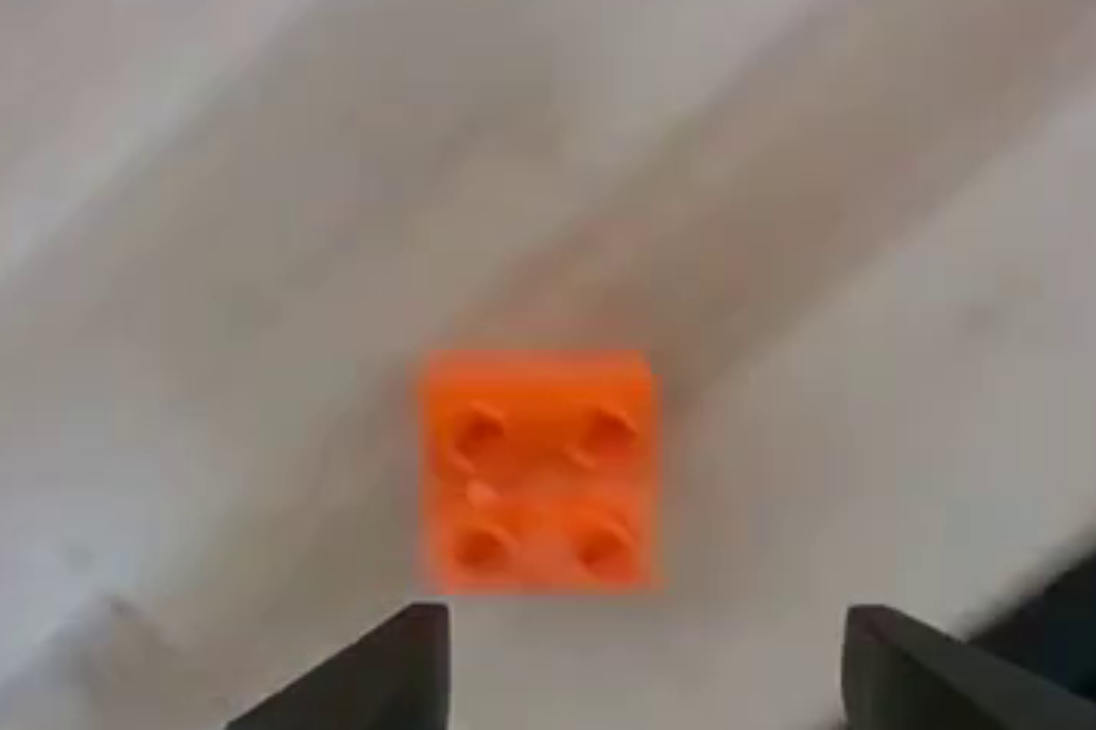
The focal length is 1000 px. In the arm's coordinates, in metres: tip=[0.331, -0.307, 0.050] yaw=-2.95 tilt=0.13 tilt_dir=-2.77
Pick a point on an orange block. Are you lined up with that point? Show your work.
Orange block: pixel (535, 415)
Going straight down, the gripper lands at: (610, 544)
Gap right in the picture ≈ -0.011 m
Gap up in the picture ≈ 0.019 m
Picture right, in the arm's axes = (cos(yaw), sin(yaw)) = (cos(-2.95), sin(-2.95)) = (-0.982, -0.190)
Picture up, in the arm's axes = (-sin(yaw), cos(yaw)) = (0.190, -0.982)
Move = gap right × picture right + gap up × picture up = -0.011 × (-0.982, -0.190) + 0.019 × (0.190, -0.982) = (0.014, -0.017) m
Target = tip + move = (0.331, -0.307) + (0.014, -0.017) = (0.345, -0.324) m
Distance to move = √(0.014² + (-0.017)²) = 0.022 m
Lined up (within 0.02 m)? 0.022 ≥ 0.02, so no
